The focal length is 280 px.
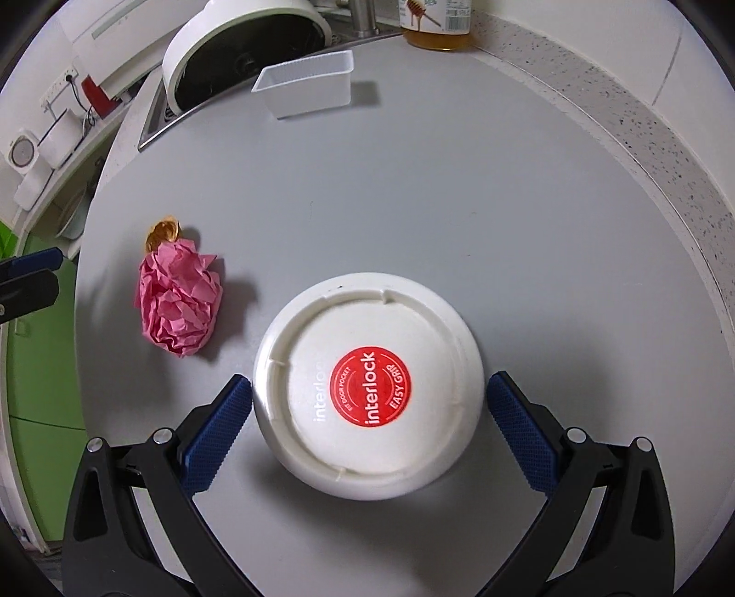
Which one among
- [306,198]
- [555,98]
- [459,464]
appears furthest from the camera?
[555,98]

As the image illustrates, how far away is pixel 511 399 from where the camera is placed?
8.7 cm

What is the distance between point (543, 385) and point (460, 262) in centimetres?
7.3

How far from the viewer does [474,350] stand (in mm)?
107

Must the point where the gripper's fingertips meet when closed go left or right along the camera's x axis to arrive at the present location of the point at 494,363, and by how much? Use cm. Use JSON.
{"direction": "right", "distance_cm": 5.6}

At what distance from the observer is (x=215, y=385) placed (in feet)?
0.41

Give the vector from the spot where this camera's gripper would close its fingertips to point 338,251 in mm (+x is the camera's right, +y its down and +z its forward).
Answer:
(-16, -60, 14)

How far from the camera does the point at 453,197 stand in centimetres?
14.9

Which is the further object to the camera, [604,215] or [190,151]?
[190,151]

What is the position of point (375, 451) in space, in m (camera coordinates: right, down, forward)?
(0.003, 0.061, 0.101)

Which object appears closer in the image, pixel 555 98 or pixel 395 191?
pixel 395 191

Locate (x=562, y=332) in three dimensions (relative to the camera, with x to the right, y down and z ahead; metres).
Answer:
(0.097, 0.017, 0.116)

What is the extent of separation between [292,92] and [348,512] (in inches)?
10.58

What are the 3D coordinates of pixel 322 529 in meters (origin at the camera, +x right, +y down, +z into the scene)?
(-0.020, 0.105, 0.095)

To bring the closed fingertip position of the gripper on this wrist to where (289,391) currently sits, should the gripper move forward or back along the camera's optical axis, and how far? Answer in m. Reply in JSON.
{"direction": "back", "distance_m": 0.018}

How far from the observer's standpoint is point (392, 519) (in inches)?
3.74

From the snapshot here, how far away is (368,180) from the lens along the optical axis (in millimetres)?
159

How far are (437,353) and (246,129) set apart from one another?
235 millimetres

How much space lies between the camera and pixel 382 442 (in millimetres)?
102

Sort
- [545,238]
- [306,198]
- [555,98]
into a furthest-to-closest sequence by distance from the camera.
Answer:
[555,98], [306,198], [545,238]

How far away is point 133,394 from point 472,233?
225 millimetres

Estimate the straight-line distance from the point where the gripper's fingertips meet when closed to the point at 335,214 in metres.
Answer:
0.09

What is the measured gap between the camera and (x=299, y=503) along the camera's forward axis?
10.1 centimetres

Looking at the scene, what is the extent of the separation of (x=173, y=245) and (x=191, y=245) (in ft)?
0.04

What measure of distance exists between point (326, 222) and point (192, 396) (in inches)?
4.75

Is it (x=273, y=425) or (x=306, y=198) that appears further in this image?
(x=306, y=198)

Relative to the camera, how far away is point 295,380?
113mm
